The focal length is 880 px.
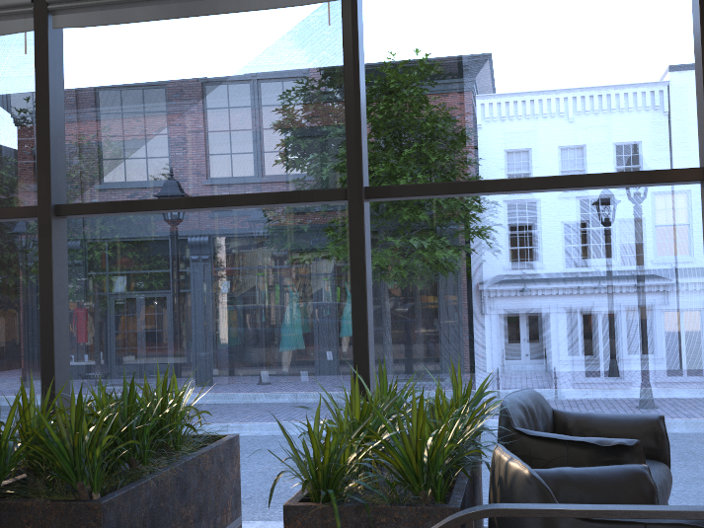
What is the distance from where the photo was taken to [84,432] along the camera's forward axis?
4.02m

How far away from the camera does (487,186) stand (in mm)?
5227

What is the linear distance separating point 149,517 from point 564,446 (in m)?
1.99

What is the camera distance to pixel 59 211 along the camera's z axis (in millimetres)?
5737

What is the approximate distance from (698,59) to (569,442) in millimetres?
2410

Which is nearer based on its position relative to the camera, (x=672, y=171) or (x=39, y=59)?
(x=672, y=171)

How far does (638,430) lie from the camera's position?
4.77 metres

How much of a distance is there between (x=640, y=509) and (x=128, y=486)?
8.56 feet

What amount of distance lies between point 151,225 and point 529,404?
18357mm

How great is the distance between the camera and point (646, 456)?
475 centimetres

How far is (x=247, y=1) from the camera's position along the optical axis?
5528mm

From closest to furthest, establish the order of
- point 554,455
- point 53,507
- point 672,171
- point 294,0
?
point 53,507 < point 554,455 < point 672,171 < point 294,0

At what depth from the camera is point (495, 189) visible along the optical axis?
5218 mm

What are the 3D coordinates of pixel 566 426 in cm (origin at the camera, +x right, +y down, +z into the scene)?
(120, 91, 492)

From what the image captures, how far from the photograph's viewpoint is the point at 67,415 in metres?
4.25

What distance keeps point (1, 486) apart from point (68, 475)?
0.53m

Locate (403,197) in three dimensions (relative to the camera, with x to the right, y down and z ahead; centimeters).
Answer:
(31, -40, 535)

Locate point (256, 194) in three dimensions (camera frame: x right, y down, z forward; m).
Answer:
(-0.60, -0.43, 5.49)

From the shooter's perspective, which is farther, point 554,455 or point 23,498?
point 554,455

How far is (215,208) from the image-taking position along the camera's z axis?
18.4ft

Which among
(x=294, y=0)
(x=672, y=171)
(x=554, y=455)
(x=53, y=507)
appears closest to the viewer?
(x=53, y=507)

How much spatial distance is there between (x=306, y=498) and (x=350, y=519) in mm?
292

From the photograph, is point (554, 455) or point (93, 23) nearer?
point (554, 455)
